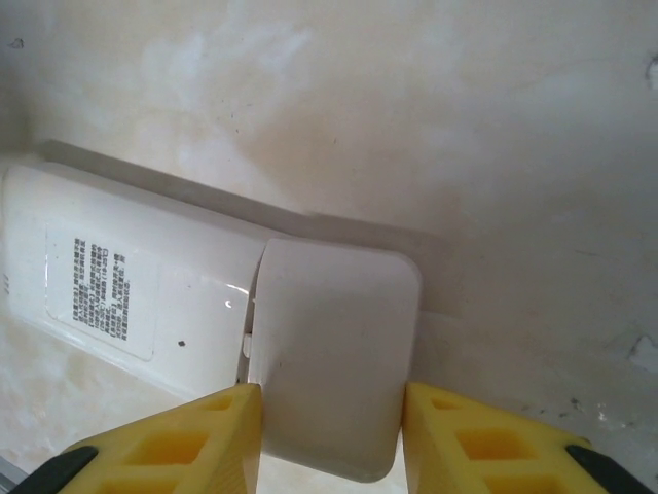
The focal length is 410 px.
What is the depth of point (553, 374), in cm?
9.0
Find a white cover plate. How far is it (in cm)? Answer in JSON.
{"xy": [335, 329], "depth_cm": 8.9}
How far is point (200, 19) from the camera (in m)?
0.11
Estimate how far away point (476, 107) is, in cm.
8.6
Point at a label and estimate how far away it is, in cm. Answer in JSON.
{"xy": [98, 293], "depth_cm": 11.4}
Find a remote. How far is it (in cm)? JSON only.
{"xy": [154, 268], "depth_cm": 10.4}
